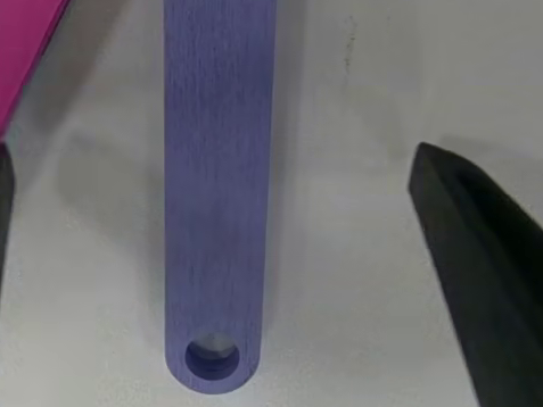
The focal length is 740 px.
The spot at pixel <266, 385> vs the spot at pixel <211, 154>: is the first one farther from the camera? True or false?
True
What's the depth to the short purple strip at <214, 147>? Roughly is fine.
I'd estimate 13 centimetres.
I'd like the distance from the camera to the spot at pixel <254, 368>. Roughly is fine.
Roughly 14 centimetres from the viewpoint.
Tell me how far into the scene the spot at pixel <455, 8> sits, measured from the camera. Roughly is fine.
The spot at pixel <455, 8> sits about 13 centimetres away.
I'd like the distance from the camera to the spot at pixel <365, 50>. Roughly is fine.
It's about 13 centimetres away.
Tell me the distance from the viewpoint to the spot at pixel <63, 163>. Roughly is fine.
Looks like 13 centimetres.
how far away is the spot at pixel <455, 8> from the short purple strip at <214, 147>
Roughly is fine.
That's roughly 5 centimetres.
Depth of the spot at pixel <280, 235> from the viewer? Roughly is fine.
Approximately 14 centimetres.
